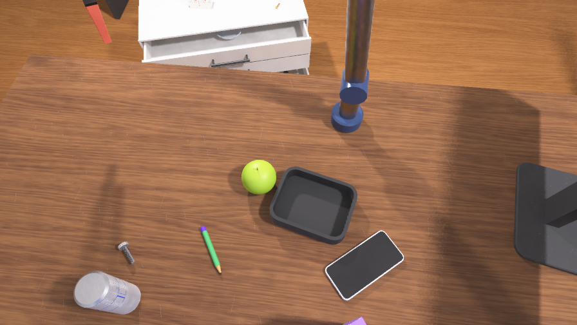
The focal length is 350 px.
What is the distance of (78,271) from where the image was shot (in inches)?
26.22

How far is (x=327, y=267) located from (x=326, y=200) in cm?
13.9

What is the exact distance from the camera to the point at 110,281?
0.536m

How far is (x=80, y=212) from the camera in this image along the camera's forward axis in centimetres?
72.2

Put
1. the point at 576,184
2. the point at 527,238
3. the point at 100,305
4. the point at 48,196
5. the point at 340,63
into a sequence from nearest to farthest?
the point at 100,305 < the point at 576,184 < the point at 527,238 < the point at 48,196 < the point at 340,63

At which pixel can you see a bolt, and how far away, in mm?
(126,251), 670 mm

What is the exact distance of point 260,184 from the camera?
0.687 m

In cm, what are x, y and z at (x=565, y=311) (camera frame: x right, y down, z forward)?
(50.0, 27.0, 62.7)

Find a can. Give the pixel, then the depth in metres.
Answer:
[106,293], 0.523 metres

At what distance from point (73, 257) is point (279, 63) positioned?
1.115 m

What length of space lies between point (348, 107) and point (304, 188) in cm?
19.8

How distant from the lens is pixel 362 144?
31.28 inches

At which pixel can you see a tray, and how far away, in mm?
(313, 205), 722 mm

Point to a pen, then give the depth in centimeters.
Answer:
(210,249), 67.4 centimeters

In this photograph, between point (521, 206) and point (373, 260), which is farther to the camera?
point (521, 206)

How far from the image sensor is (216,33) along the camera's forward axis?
151.6 cm

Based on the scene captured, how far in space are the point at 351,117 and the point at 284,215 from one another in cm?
26.6

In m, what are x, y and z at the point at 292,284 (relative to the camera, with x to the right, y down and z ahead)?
(0.007, 0.228, 0.653)

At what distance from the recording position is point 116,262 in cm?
67.3

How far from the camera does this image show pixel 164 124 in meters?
0.824

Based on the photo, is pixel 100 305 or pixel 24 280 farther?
pixel 24 280
